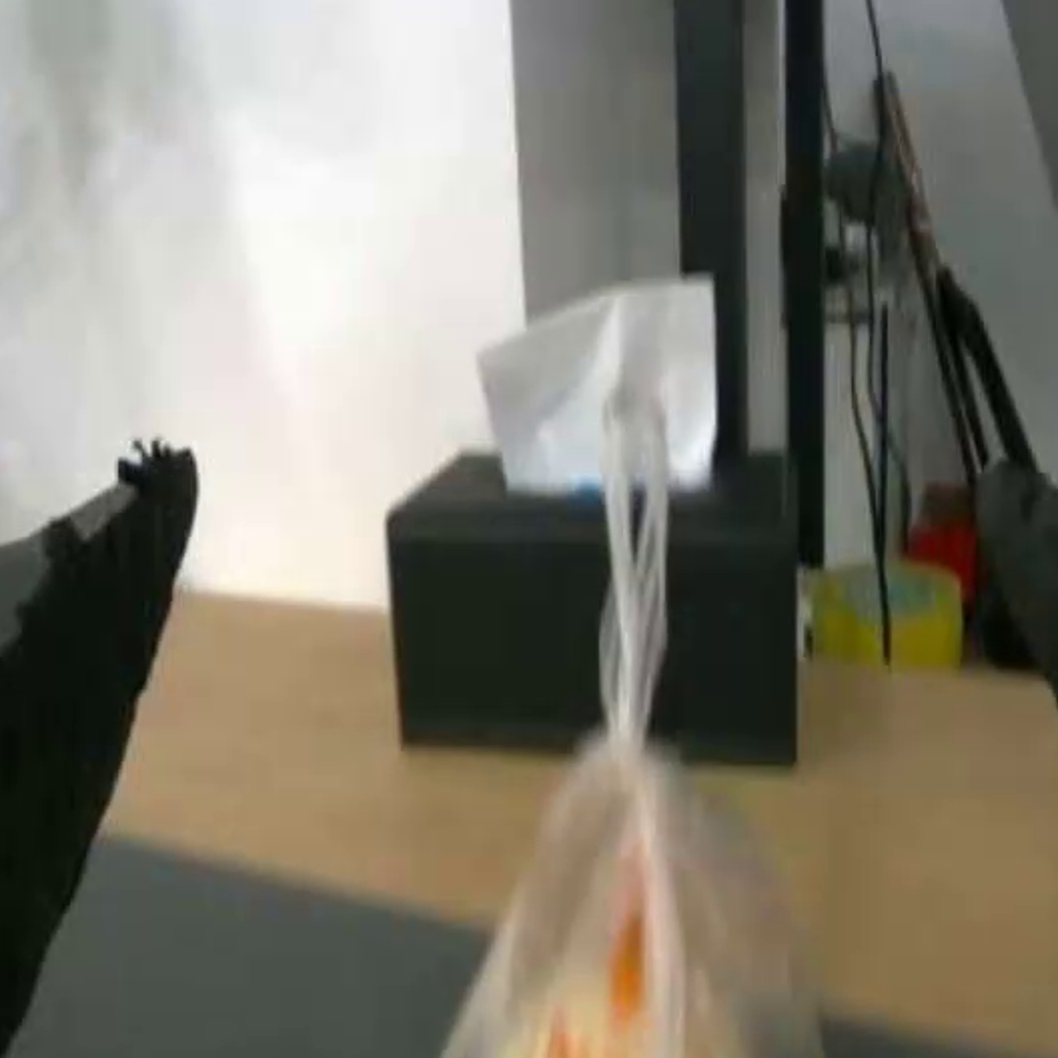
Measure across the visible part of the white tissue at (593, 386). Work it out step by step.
Physical span ≈ 12.1 cm
Endpoints: (484, 390), (714, 383)
Span in pixels = √((714 − 484)² + (390 − 383)²) = 230 px
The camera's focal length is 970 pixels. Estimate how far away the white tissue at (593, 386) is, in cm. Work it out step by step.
Depth = focal length × physical span / span in pixels = 970 × 12.1 / 230 = 51.0 cm
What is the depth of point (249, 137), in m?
0.684
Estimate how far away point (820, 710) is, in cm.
50.4
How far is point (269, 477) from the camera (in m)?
0.721
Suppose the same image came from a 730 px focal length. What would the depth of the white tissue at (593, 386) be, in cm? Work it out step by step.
Depth = focal length × physical span / span in pixels = 730 × 12.1 / 230 = 38.4 cm
